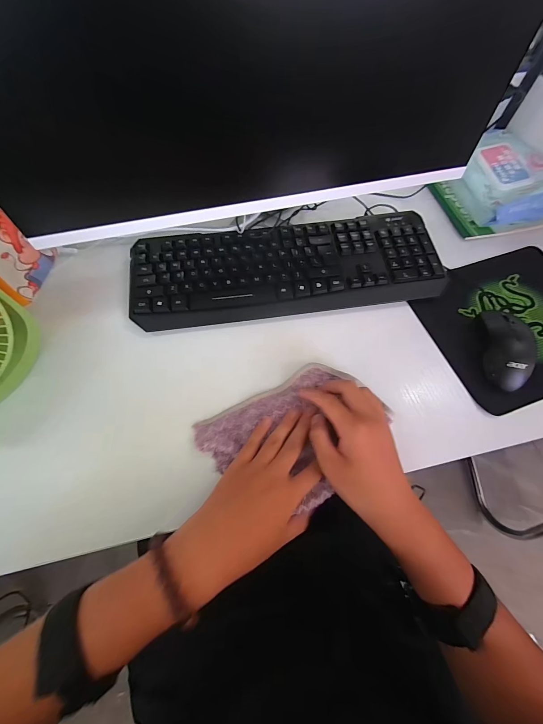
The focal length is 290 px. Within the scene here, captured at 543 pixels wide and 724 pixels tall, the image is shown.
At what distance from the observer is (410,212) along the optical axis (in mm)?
458

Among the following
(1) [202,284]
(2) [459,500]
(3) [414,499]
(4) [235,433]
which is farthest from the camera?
(2) [459,500]

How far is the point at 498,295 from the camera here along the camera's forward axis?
0.417 meters

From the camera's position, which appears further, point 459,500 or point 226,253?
point 459,500

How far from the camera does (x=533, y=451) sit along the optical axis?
1005mm

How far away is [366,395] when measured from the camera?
30.7 centimetres

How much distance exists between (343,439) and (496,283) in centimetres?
35.6

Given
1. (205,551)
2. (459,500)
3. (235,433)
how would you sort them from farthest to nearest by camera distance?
(459,500) > (235,433) > (205,551)

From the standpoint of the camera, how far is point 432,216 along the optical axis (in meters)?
0.491

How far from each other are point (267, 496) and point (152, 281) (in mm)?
307

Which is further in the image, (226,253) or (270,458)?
(226,253)

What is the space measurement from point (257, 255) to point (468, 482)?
3.531 ft

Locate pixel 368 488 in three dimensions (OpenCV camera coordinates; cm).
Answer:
(9.1, 11.8, 27.1)

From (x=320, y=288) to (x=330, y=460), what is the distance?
8.95 inches

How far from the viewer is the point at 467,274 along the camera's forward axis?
0.441 m

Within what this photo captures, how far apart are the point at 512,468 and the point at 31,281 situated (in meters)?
1.421

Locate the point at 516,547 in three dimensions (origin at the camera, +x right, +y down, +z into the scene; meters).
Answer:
(0.867, 0.657, 1.026)

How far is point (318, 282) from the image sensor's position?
397 millimetres

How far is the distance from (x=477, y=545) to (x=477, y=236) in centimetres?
116.0

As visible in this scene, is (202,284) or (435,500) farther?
(435,500)

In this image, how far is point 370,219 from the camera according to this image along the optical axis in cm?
44.2

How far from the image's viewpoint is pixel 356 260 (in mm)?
414

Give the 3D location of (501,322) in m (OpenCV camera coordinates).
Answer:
(0.286, -0.049, 0.362)
